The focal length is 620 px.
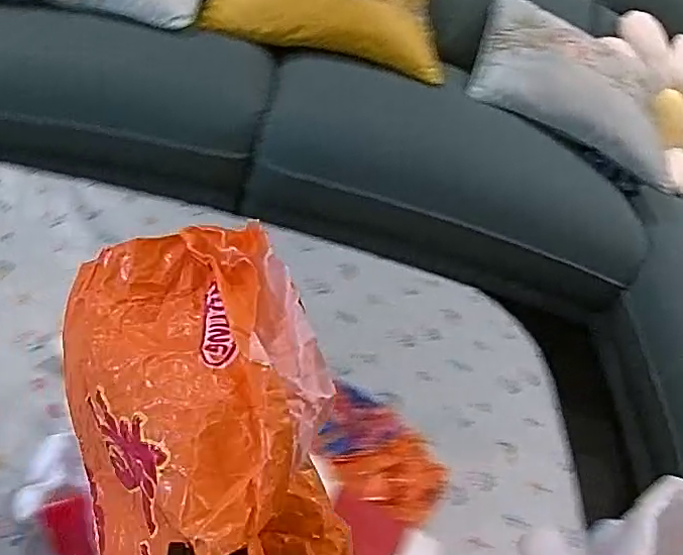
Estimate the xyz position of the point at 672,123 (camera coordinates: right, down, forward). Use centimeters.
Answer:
(84.9, -41.9, 139.1)

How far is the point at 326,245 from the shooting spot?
1.824ft

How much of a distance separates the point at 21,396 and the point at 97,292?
0.769 feet

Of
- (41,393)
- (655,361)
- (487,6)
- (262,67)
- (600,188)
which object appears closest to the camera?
(41,393)

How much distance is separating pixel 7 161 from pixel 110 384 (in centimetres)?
89.4

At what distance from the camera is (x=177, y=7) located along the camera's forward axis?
94.9 cm

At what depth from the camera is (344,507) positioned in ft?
0.989

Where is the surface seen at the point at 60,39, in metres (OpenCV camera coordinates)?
(-0.410, -0.390, 0.852)

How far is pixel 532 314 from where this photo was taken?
134.4cm

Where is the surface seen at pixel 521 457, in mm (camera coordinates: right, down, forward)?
(139, 128, 442)

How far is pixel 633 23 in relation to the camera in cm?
135.5

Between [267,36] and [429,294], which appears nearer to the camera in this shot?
[429,294]

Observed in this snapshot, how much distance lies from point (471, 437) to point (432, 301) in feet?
0.474

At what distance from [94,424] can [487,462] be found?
346 millimetres

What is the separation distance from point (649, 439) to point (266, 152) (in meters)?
0.734

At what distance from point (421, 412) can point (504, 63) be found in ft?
3.061

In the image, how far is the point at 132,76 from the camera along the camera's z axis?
857 mm

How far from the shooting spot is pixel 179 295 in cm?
13.2

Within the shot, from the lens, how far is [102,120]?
0.850 metres

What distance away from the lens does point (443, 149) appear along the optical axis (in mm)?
964

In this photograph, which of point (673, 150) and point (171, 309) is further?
point (673, 150)

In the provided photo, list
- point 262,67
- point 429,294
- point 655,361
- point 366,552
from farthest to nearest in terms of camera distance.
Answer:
point 262,67, point 655,361, point 429,294, point 366,552

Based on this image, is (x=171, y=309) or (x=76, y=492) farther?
(x=76, y=492)
